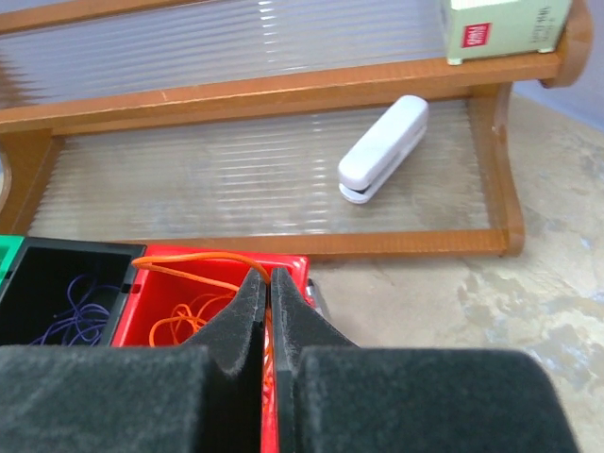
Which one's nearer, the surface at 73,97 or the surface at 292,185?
surface at 73,97

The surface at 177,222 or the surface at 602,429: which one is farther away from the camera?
surface at 177,222

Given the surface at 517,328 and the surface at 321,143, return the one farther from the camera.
surface at 321,143

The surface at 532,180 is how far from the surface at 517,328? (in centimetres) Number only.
13.7

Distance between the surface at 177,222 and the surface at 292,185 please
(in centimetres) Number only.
12.0

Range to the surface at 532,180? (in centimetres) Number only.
37.1

